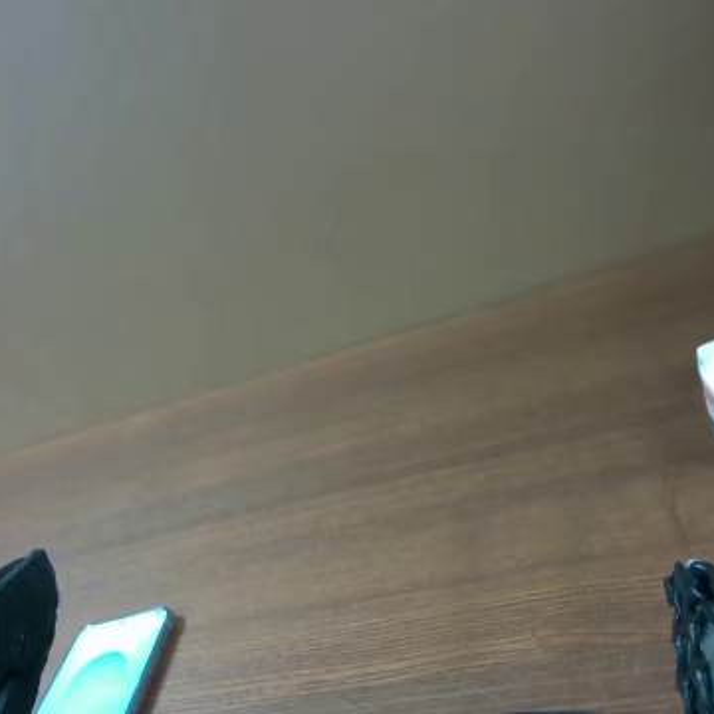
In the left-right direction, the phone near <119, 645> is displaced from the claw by 15 cm left.
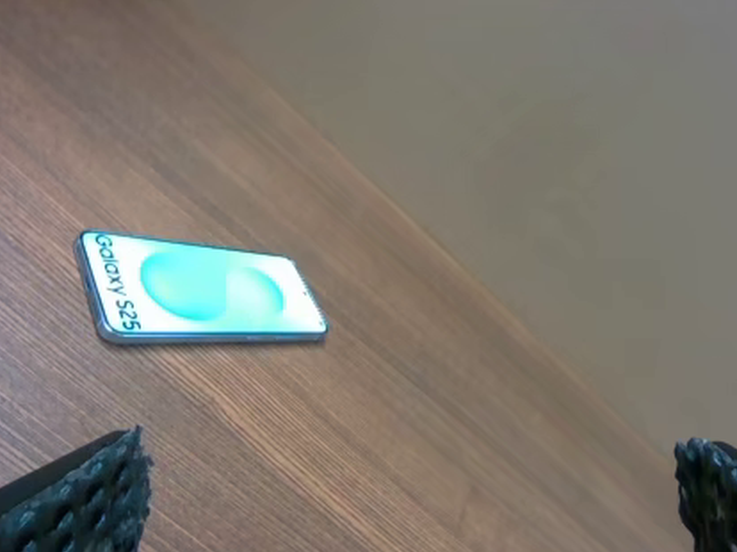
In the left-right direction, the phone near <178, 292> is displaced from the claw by 14 cm left.
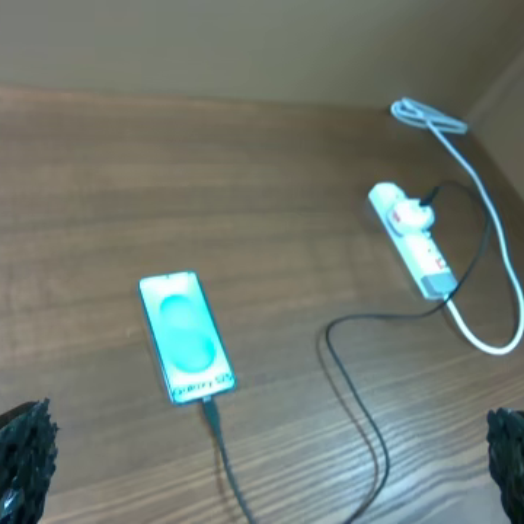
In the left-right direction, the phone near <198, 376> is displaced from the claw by 9 cm left.
